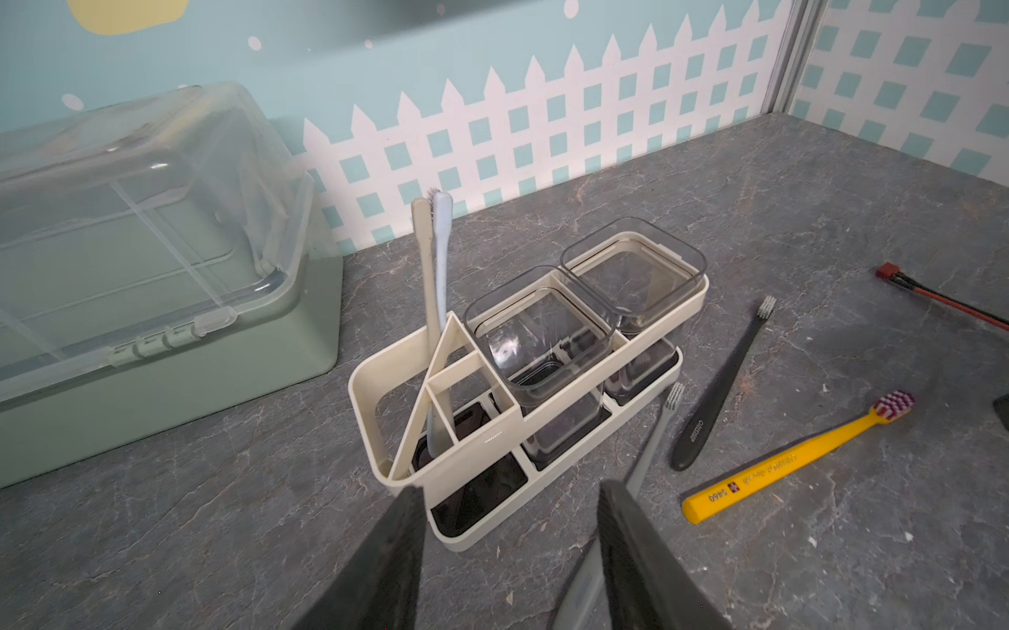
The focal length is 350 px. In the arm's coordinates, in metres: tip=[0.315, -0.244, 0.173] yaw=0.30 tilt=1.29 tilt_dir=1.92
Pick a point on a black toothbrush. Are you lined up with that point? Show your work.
Black toothbrush: at (695, 431)
Going straight down, the gripper lands at: (552, 611)
Gap right in the image ≈ 0.114 m
Gap up in the image ≈ 0.094 m
Image right, in the arm's axes = (cos(yaw), sin(yaw)) = (cos(0.30), sin(0.30)) = (0.955, 0.296)
Image up, in the arm's axes = (-sin(yaw), cos(yaw)) = (-0.296, 0.955)
Move = gap right × image right + gap up × image up = 0.114 × (0.955, 0.296) + 0.094 × (-0.296, 0.955) = (0.081, 0.124) m
Goal = tip + move = (0.315, -0.244) + (0.081, 0.124) = (0.396, -0.120) m
Length of the move = √(0.081² + 0.124²) = 0.148 m
Lined up (within 0.02 m)? 0.148 ≥ 0.02, so no
